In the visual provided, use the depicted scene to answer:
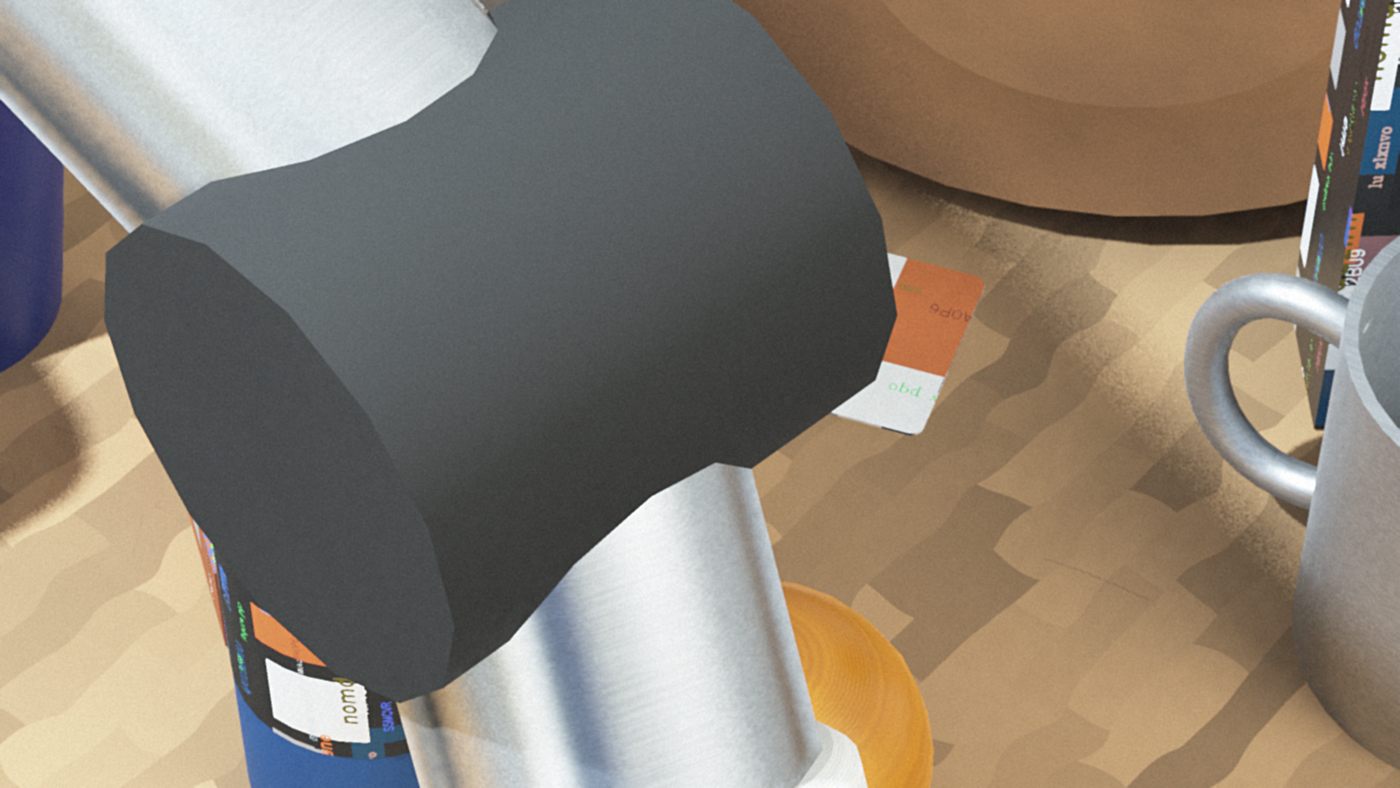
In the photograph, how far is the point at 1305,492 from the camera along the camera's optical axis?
0.845 metres

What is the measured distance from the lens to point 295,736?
0.779 m

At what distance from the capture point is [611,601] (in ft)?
1.641

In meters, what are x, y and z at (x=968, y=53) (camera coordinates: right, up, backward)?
(0.069, 0.087, -0.972)

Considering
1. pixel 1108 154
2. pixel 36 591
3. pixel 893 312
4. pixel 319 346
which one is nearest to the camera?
pixel 319 346

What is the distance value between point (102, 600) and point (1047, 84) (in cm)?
27.7

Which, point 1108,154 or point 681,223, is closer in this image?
point 681,223

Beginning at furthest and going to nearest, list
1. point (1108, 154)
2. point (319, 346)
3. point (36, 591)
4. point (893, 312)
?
point (1108, 154)
point (36, 591)
point (893, 312)
point (319, 346)

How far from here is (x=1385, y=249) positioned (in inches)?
31.48

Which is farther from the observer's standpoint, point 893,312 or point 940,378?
point 940,378

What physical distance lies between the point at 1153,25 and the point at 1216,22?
16 millimetres

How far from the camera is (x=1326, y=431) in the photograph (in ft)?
2.643

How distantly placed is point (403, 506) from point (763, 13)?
1.668ft

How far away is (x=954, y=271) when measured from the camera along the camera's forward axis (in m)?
0.924

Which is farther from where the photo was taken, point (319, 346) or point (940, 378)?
point (940, 378)

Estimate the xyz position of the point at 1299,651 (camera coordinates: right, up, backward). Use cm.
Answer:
(13.3, -5.7, -84.3)

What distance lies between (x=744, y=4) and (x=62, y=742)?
269 millimetres

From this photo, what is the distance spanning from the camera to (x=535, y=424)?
48.0 centimetres

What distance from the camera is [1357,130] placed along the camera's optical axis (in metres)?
0.828

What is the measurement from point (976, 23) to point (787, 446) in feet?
0.492

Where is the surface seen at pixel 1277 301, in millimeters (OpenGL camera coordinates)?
(123, 20, -809)

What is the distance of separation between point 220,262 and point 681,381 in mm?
62

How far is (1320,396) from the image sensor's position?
88.1cm
